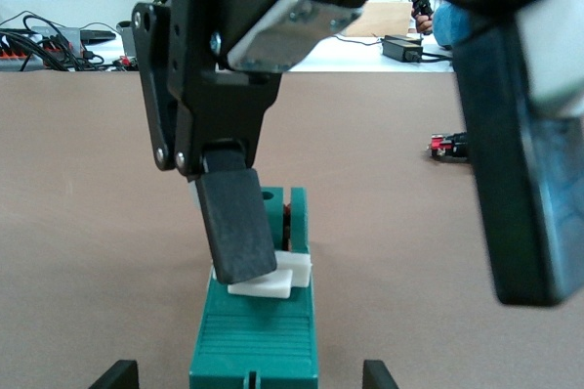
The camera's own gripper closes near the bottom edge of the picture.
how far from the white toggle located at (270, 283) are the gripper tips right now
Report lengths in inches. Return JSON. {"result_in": 2.0}
